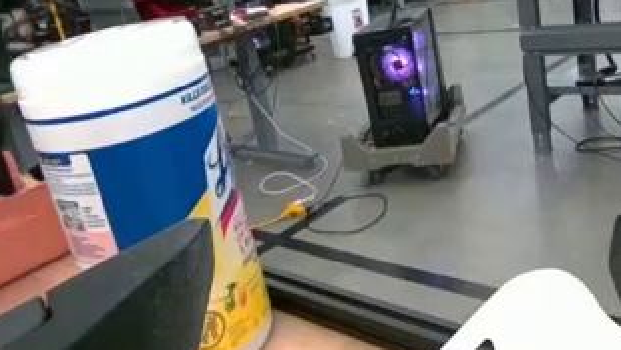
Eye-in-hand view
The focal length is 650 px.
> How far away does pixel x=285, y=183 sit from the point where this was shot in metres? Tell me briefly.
2.57 m from the camera.
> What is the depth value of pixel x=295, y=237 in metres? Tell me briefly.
Roughly 2.15 m.
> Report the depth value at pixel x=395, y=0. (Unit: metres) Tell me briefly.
Close to 4.11 m.
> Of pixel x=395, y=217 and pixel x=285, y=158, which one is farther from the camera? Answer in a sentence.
Pixel x=285, y=158 is the more distant one.
